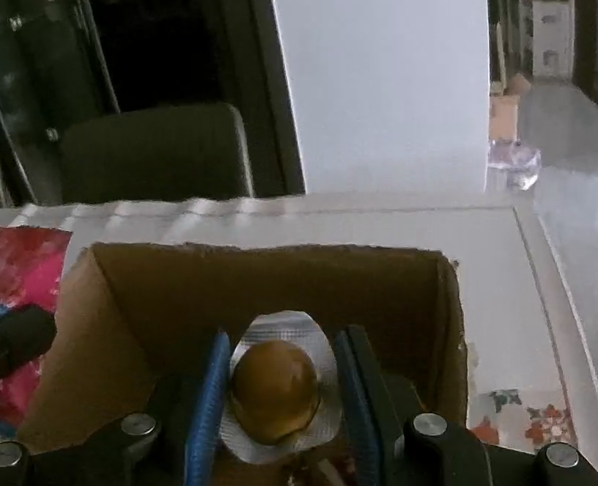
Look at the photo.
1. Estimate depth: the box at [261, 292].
Approx. 27.2 cm.
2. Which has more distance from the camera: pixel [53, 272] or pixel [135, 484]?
Pixel [53, 272].
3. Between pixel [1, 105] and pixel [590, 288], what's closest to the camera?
Pixel [590, 288].
